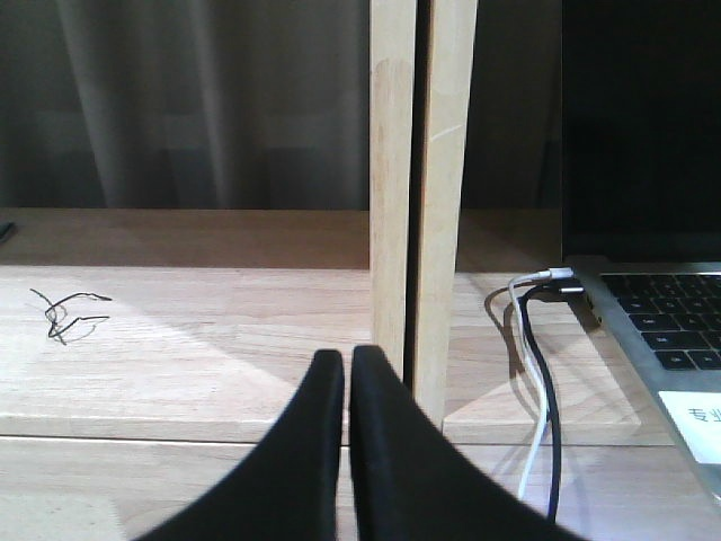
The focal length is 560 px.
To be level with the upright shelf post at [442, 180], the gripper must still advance 14.6 centimeters.
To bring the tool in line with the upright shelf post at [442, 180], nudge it right.
